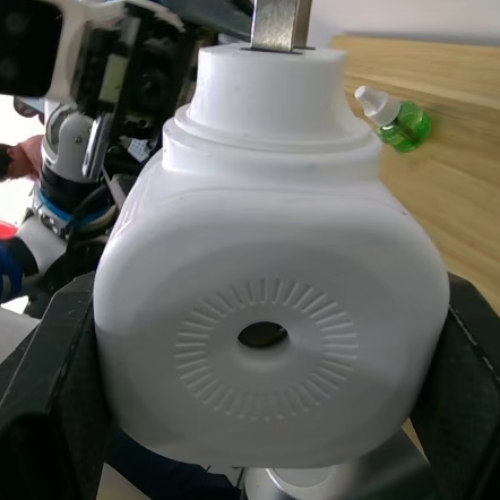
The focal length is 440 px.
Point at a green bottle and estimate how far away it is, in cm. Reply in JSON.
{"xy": [403, 123], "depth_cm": 42.2}
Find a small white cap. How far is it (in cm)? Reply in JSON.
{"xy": [380, 109], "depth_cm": 41.4}
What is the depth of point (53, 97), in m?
0.187
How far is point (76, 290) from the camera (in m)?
0.081
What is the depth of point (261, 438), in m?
0.082
